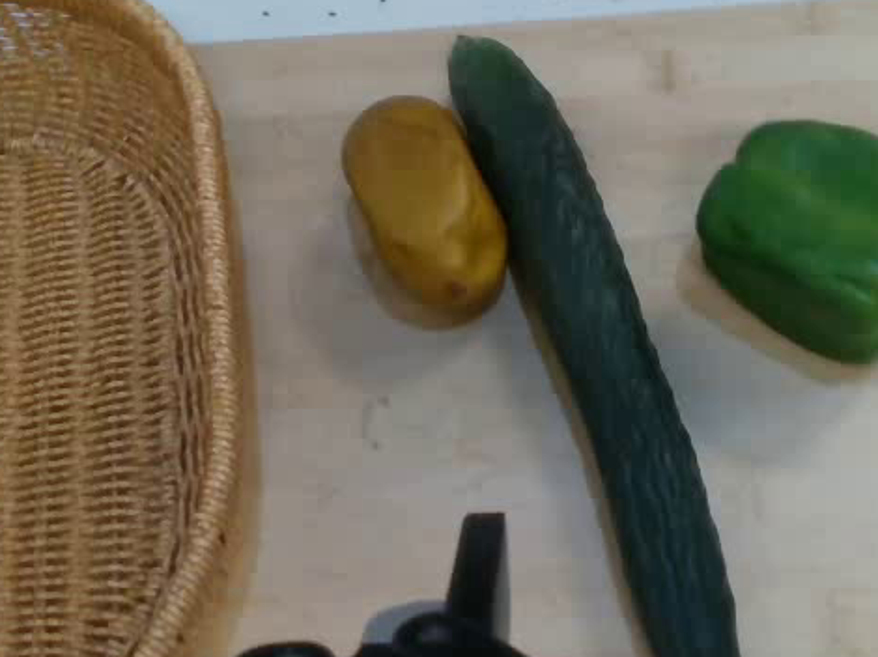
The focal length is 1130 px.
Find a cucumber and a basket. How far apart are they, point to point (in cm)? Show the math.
Cucumber: pixel (565, 251), depth ≈ 41.6 cm
Basket: pixel (90, 377), depth ≈ 45.7 cm
Offset across the image ≈ 19.6 cm
Depth offset = 45.7 - 41.6 = 4.1 cm
Total distance = √(offset across the image² + depth offset²) = √(19.6² + 4.1²) = 20.0 cm
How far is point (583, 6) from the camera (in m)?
0.525
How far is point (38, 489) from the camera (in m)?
0.437
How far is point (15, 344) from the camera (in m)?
0.469
